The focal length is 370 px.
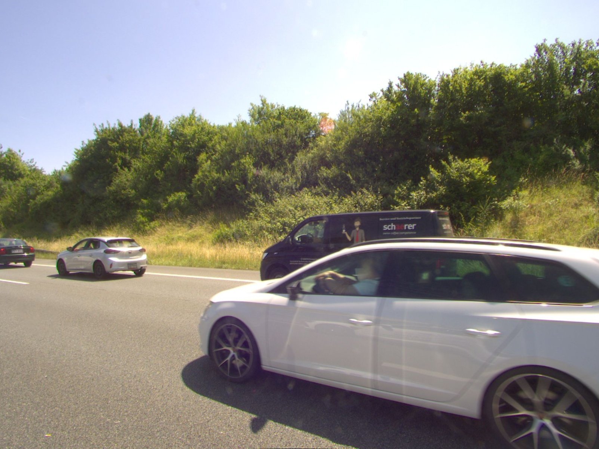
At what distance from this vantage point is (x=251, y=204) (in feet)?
86.4

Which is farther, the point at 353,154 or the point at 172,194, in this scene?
the point at 172,194

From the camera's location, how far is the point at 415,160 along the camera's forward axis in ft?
75.4

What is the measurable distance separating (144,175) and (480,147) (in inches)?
1157

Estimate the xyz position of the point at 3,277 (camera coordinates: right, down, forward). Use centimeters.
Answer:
(-1078, 185, 1315)

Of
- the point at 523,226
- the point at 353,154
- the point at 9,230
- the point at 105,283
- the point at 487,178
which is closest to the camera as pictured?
the point at 105,283

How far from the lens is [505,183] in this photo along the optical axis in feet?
63.6

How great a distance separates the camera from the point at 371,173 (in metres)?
23.1

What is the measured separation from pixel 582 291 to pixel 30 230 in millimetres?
50941

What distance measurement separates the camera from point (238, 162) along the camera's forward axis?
90.5 ft

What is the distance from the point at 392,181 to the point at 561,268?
58.0ft

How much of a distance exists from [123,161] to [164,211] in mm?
9212

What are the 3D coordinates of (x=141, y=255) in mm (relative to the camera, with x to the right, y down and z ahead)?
(-5779, 1098, 13309)

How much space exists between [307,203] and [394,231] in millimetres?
14260

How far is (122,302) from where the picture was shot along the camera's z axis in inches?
321

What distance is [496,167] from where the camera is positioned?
20.4 m

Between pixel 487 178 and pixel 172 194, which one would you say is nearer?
pixel 487 178

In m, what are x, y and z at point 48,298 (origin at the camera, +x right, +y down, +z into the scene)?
(-6.07, 1.71, 8.75)

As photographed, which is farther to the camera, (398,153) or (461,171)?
(398,153)

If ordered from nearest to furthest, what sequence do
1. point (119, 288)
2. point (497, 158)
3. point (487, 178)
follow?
point (119, 288)
point (487, 178)
point (497, 158)

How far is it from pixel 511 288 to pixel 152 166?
125 ft

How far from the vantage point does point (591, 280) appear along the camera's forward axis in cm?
238

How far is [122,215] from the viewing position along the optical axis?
3301cm
